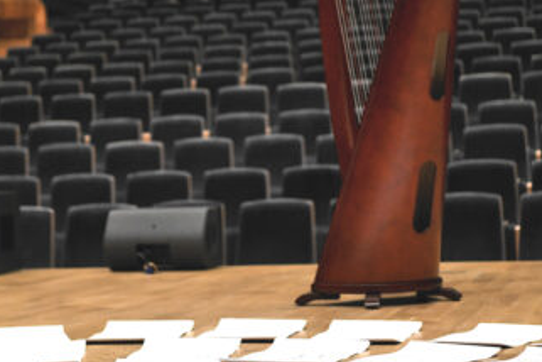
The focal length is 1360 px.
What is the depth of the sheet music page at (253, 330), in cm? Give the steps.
Endpoints: (211, 329), (304, 329)
Actual size ≈ 22.2 cm
Apparent size = 304 - 211 = 93 px
Depth = focal length * actual size / apparent size = 1360 * 22.2 / 93 = 324.6 cm
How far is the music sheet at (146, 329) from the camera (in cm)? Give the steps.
Endpoints: (98, 331), (191, 331)
Actual size ≈ 29.5 cm
Apparent size = 191 - 98 = 93 px
Depth = focal length * actual size / apparent size = 1360 * 29.5 / 93 = 431.4 cm
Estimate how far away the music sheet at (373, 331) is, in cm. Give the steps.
Endpoints: (325, 331), (420, 331)
Actual size ≈ 28.3 cm
Apparent size = 420 - 325 = 95 px
Depth = focal length * actual size / apparent size = 1360 * 28.3 / 95 = 405.1 cm
